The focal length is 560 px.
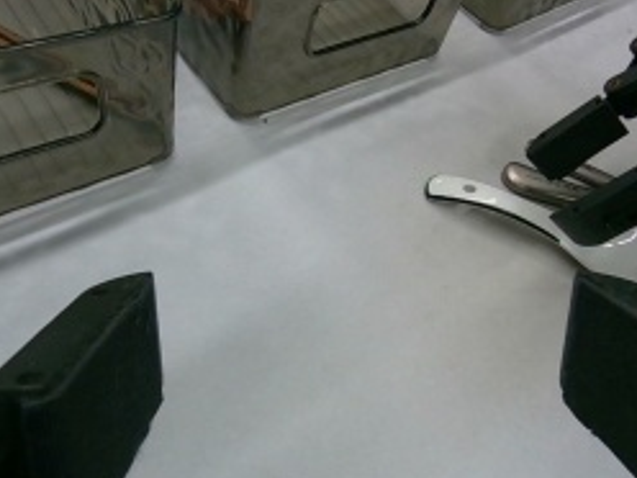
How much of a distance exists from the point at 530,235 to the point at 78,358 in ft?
0.832

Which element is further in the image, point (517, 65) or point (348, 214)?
point (517, 65)

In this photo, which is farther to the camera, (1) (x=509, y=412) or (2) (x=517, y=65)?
(2) (x=517, y=65)

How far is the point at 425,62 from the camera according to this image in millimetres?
344

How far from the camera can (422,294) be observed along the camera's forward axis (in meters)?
0.248

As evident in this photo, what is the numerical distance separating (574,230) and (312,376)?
12.5 cm

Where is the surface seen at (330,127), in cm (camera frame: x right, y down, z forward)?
(0.6, -5.8, 29.6)

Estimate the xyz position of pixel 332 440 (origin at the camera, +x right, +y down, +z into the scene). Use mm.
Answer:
(5, 74, 202)

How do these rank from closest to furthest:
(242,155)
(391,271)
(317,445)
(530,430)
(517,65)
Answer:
(317,445) < (530,430) < (391,271) < (242,155) < (517,65)

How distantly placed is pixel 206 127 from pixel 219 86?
22mm

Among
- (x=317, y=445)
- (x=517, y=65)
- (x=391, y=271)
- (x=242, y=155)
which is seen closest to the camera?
(x=317, y=445)

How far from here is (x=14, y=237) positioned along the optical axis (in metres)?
0.222

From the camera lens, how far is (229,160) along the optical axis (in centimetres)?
26.8

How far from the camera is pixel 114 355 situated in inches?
3.05

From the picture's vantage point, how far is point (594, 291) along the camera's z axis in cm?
8.9

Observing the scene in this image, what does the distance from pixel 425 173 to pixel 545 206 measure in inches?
2.66

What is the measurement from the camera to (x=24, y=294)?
0.210 m

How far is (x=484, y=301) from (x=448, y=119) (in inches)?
4.61

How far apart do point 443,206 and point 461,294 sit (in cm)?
5.0

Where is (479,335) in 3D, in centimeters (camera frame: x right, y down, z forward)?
(7.0, 4.2, 24.2)

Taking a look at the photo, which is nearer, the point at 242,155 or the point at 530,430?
the point at 530,430

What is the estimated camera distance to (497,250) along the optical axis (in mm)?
271

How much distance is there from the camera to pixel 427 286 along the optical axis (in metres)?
0.251
